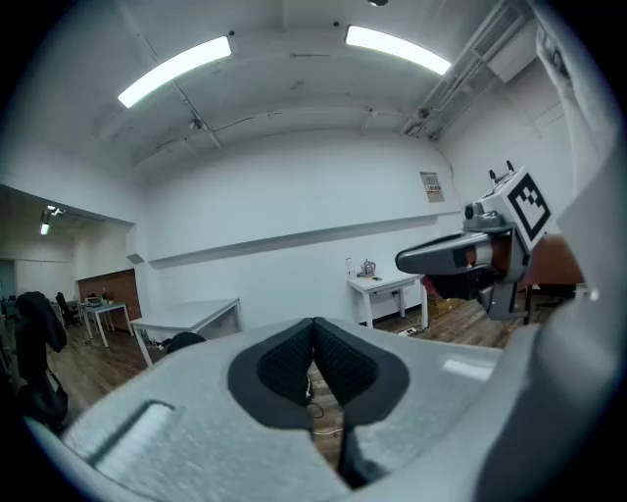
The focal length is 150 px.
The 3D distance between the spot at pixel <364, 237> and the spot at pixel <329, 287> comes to 2.9 ft.
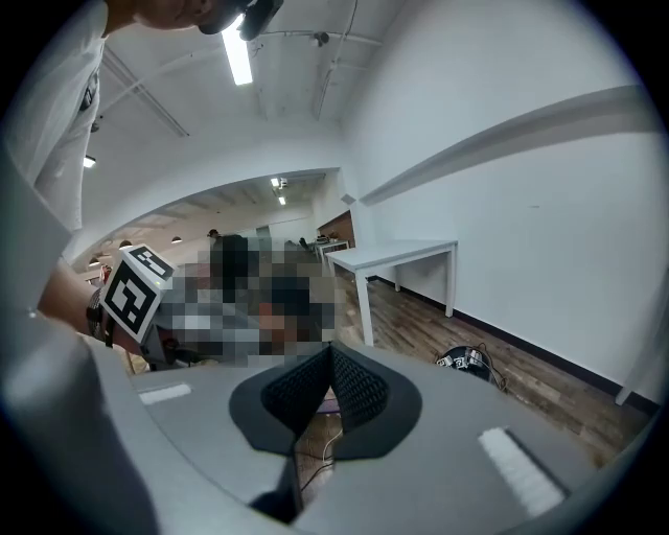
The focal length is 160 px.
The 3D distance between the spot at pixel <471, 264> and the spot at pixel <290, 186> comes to 18.5 ft.
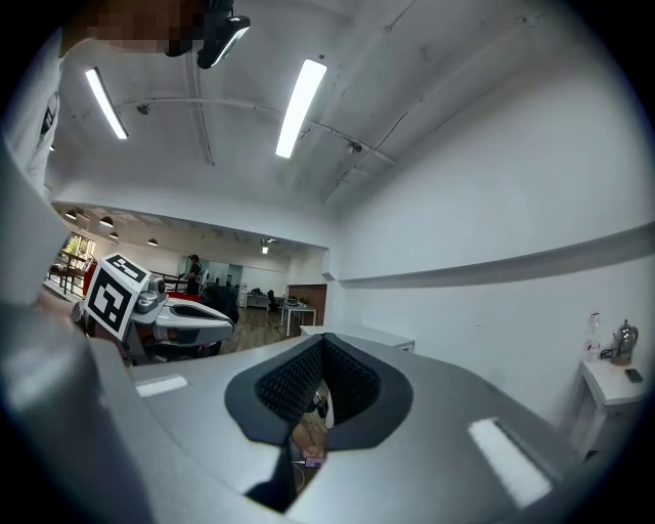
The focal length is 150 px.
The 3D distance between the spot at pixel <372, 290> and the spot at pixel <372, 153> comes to 6.4 ft.
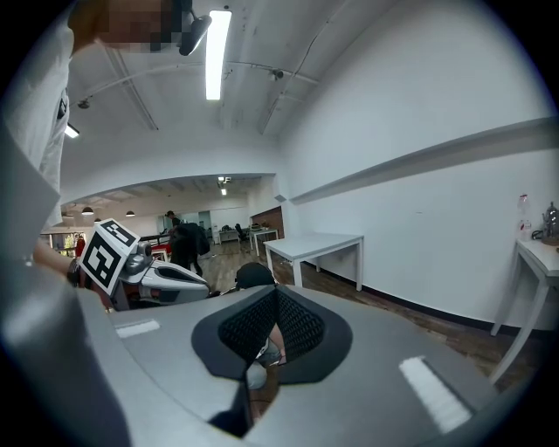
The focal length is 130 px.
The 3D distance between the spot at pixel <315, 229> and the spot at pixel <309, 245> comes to 3.5 ft.
